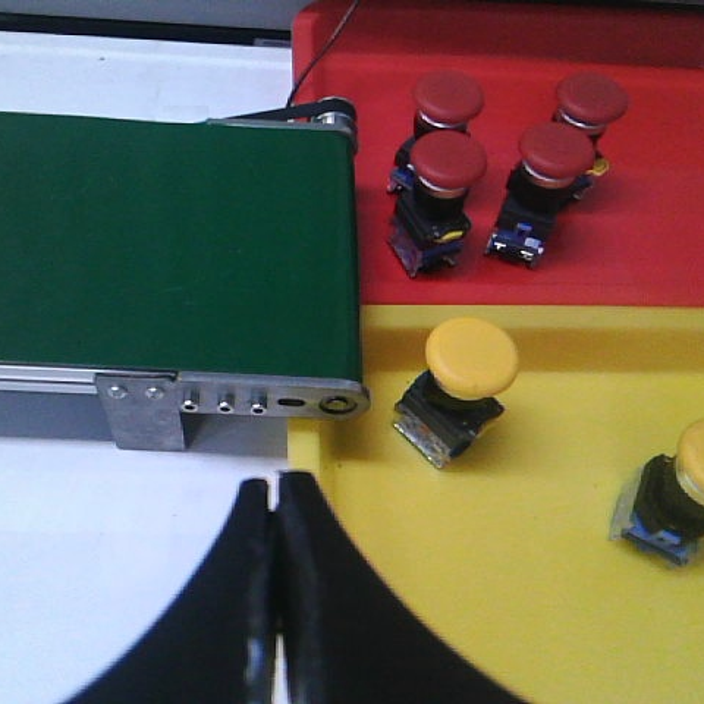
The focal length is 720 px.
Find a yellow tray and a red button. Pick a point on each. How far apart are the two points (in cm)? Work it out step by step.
Yellow tray: at (496, 549), depth ≈ 32.7 cm
Red button: at (446, 157), depth ≈ 35.8 cm
Gap in the image plane ≈ 18.4 cm
Depth gap = 35.8 - 32.7 = 3.1 cm
Distance = √(gap in the image plane² + depth gap²) = √(18.4² + 3.1²) = 18.7 cm
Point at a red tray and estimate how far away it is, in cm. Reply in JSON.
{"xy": [654, 235], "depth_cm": 43.6}
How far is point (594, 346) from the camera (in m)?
0.369
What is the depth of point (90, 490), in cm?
34.0
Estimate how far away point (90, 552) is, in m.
0.324
